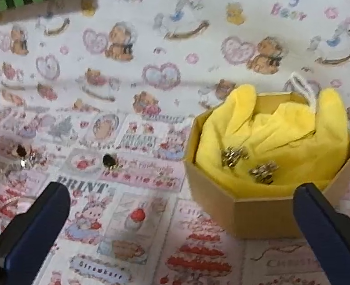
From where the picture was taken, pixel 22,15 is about 23.2 cm away.
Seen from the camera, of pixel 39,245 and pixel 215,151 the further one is pixel 215,151.
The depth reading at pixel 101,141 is 26.1 cm.
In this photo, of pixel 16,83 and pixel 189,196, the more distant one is pixel 16,83.
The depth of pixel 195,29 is 21.1 cm.
